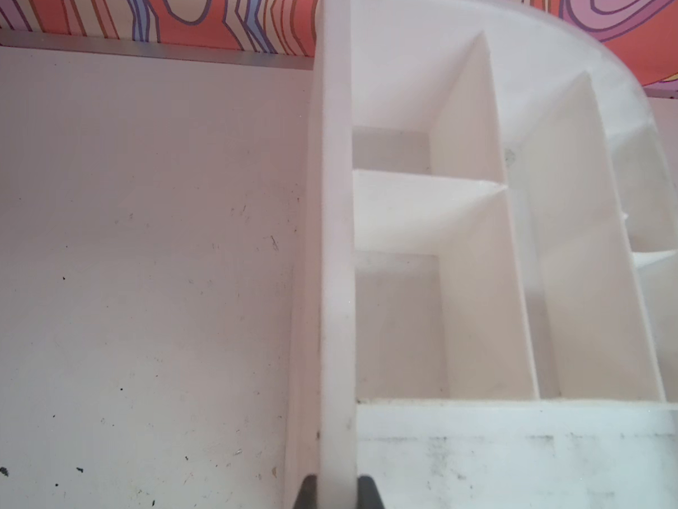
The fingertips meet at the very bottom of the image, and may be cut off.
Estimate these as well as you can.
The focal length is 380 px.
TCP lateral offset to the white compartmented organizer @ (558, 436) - 9.3 cm right
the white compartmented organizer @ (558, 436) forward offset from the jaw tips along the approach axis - 5.1 cm
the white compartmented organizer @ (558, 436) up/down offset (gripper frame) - 3.5 cm down
